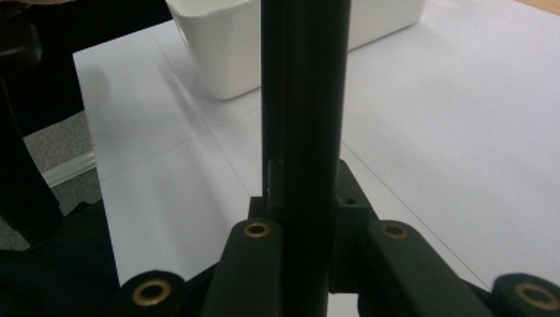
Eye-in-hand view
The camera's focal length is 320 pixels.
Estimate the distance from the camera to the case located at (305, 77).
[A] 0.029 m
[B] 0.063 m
B
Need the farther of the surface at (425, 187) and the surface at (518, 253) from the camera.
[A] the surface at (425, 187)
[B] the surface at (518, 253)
A
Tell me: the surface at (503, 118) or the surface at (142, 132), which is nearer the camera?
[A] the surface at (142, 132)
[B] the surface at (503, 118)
B
